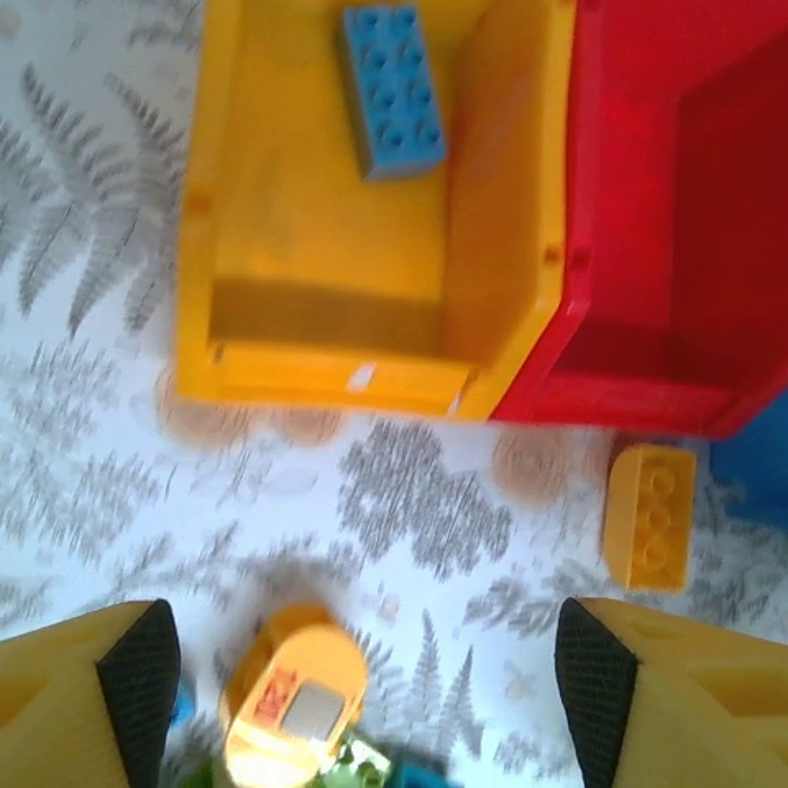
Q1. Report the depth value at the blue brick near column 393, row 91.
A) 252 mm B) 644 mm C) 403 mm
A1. A

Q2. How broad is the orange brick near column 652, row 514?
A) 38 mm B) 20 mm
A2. A

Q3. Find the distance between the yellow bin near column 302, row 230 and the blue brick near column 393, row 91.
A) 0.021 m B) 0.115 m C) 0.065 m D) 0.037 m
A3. C

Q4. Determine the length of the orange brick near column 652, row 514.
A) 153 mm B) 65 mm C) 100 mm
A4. B

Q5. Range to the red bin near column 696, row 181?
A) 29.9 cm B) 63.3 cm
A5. A

